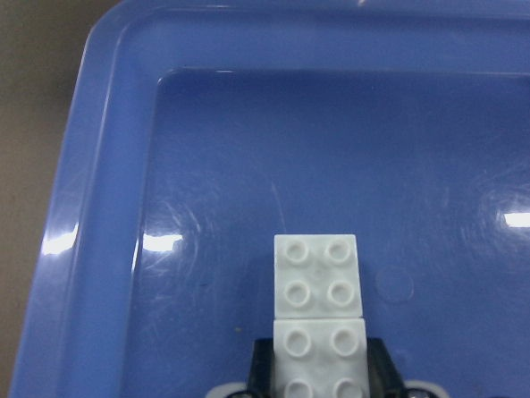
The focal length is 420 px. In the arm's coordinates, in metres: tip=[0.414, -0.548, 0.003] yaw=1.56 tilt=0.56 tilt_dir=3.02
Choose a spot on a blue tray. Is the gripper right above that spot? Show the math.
Blue tray: pixel (107, 178)
Going straight down, the gripper lands at: (318, 364)
Gap right in the picture ~ -0.086 m
Gap up in the picture ~ 0.072 m
Picture right, in the arm's axes = (cos(yaw), sin(yaw)) = (cos(1.56), sin(1.56)) = (0.011, 1.000)
Picture up, in the arm's axes = (-sin(yaw), cos(yaw)) = (-1.000, 0.011)
Move = gap right * picture right + gap up * picture up = -0.086 * (0.011, 1.000) + 0.072 * (-1.000, 0.011) = (-0.073, -0.085) m
New position = tip + move = (0.414, -0.548) + (-0.073, -0.085) = (0.341, -0.633) m
Distance to move = sqrt((-0.073)**2 + (-0.085)**2) = 0.112 m
Lined up (within 0.02 m)? 0.112 >= 0.02, so no
